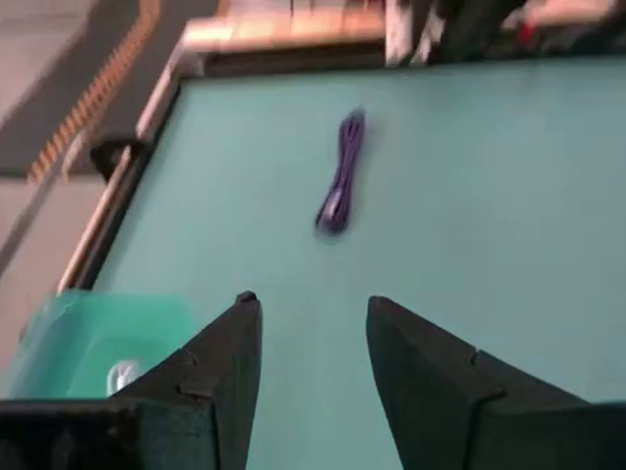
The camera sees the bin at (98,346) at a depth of 14.0in.
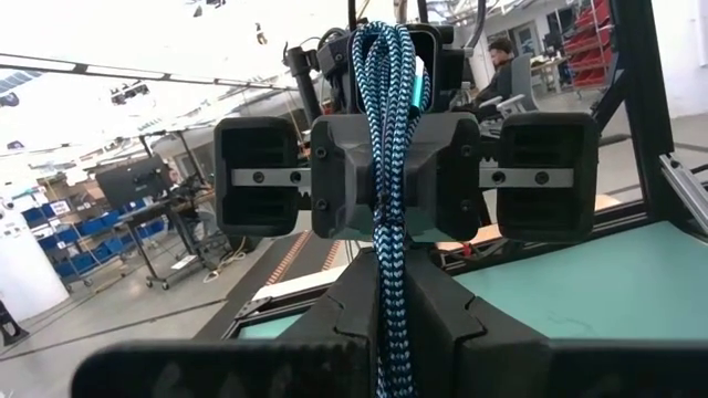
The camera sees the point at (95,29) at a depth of 137.7in.
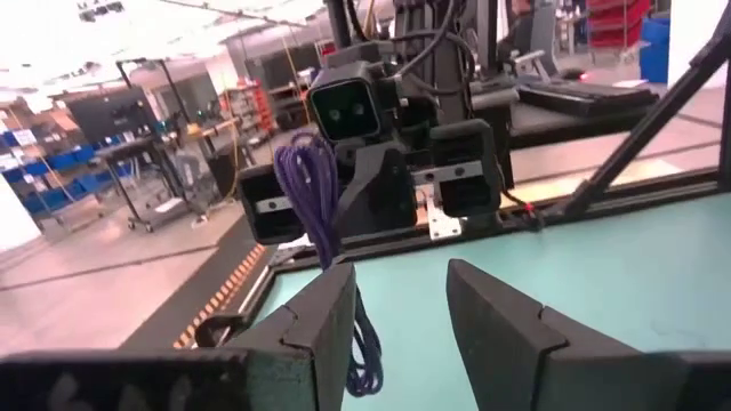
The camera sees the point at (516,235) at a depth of 22.5in.
